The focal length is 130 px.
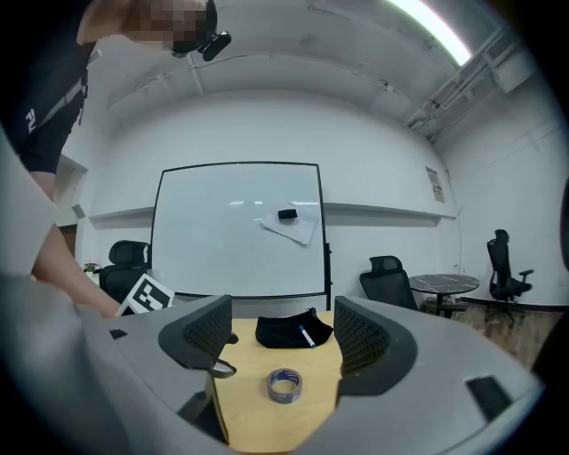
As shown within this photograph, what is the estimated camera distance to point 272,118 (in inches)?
41.61

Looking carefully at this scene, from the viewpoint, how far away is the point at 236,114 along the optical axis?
3.389 feet

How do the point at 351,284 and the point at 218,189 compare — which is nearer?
the point at 218,189

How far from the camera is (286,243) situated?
0.772 metres

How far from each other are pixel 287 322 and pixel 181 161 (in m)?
1.397

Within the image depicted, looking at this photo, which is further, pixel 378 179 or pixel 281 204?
pixel 378 179

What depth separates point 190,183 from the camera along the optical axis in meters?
0.764

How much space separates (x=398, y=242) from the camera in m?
1.145

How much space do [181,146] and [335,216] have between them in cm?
153.2

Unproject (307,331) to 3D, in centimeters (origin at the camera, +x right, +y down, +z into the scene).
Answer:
(10.5, 43.4, 48.8)

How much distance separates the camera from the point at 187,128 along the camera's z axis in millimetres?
963

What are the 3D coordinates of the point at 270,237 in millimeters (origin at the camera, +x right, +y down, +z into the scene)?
(-69, 47, 766)

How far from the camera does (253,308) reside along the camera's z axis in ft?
3.008

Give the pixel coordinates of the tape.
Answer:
(285, 385)

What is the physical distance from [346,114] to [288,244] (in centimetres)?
164.4

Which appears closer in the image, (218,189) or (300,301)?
(218,189)

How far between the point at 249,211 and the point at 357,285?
3.560ft

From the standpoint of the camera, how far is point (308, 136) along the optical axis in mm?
1058
